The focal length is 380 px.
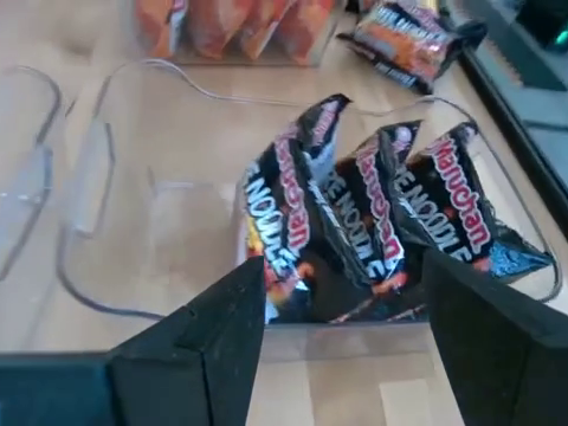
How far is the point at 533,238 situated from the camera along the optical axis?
0.365 meters

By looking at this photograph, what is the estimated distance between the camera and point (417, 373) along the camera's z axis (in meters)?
0.259

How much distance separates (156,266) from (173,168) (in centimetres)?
9.6

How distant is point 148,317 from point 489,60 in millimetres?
2766

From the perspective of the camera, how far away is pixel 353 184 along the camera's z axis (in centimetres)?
24.4

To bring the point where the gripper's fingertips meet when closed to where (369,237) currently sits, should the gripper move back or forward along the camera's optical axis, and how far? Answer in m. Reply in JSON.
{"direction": "forward", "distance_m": 0.116}

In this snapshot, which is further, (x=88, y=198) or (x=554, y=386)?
(x=88, y=198)

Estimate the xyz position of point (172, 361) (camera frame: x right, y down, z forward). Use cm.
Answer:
(-1.5, 1.9, 5.1)

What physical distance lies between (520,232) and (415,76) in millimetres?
226

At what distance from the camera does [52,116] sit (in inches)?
13.40

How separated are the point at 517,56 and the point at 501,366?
310.7 cm

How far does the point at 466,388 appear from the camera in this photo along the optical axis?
7.9 cm

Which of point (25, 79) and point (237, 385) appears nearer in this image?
point (237, 385)

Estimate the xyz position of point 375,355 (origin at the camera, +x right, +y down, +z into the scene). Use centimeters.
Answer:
(6.3, 9.8, 26.1)

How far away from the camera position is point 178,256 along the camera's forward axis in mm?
281

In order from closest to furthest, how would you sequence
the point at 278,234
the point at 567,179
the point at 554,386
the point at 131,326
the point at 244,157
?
the point at 554,386, the point at 278,234, the point at 131,326, the point at 244,157, the point at 567,179

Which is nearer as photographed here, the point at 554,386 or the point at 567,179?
the point at 554,386

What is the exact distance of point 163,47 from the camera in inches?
16.00

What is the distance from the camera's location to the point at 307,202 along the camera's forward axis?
8.02 inches

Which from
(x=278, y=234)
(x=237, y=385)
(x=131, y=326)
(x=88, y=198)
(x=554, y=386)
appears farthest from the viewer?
(x=88, y=198)

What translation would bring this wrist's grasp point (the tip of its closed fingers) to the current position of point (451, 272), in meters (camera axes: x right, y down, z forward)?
(0.023, -0.004, -0.021)

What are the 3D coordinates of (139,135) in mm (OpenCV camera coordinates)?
(-129, -69, 347)

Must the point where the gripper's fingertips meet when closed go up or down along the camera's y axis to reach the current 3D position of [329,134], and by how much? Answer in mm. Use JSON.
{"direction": "up", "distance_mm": 67}

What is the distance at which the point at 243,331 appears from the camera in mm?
80

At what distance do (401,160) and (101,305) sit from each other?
0.706ft

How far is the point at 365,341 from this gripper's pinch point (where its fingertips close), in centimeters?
17.8

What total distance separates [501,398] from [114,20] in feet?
1.682
